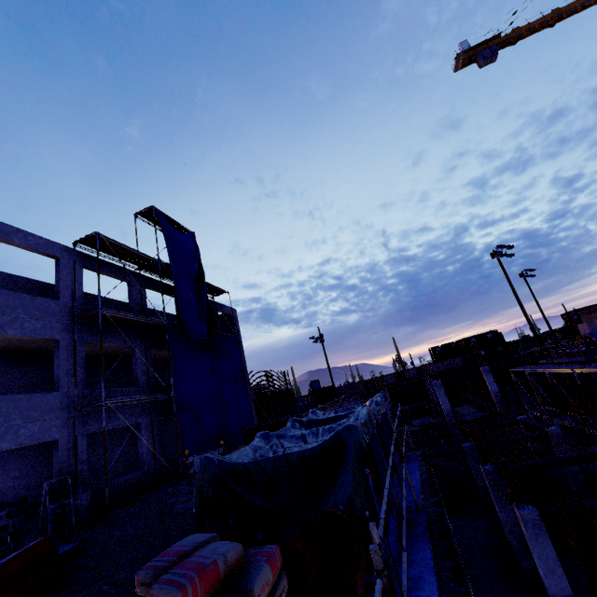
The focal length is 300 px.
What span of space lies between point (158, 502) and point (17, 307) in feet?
30.5

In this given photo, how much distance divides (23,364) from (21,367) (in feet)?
0.66

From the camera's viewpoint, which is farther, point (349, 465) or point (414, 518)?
point (414, 518)

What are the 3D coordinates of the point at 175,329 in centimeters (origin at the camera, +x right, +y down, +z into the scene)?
(-715, 182, 1739)

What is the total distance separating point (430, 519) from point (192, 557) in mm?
4325

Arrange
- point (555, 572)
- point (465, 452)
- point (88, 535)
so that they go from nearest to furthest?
1. point (88, 535)
2. point (555, 572)
3. point (465, 452)

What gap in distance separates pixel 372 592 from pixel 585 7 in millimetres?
77257

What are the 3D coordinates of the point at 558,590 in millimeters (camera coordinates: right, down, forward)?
(8445, 9506, 9703)

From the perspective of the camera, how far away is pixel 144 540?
712 centimetres

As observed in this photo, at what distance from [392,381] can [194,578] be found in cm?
5873

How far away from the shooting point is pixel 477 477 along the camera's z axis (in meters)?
19.1

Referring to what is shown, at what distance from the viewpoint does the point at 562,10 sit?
148 feet

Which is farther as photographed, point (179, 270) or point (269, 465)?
point (179, 270)

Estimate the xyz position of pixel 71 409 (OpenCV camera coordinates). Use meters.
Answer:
(-9.42, 4.62, 12.38)

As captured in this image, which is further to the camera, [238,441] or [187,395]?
[238,441]

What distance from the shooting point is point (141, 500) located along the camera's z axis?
12.0 m

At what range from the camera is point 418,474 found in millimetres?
6965

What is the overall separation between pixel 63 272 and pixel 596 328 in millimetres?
35539

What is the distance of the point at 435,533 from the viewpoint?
455 centimetres

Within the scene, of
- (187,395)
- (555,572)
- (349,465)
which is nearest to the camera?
(349,465)

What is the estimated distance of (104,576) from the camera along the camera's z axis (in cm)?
577

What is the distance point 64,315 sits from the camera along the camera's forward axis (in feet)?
43.9

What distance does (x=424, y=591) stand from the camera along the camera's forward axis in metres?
3.31
